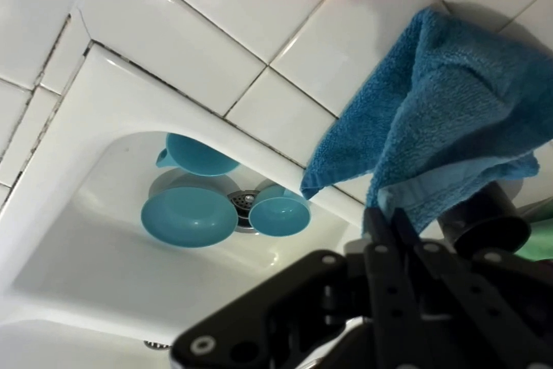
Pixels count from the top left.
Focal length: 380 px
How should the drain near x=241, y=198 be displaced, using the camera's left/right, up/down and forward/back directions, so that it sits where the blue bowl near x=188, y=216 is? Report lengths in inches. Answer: left: 3.4 inches; down: 1.1 inches; forward: 0.2 inches
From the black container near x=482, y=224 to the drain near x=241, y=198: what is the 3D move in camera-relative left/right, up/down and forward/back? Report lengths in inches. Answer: left: 11.1 inches; up: 0.7 inches; forward: 9.3 inches
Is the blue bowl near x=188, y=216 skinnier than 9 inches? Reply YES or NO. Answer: YES
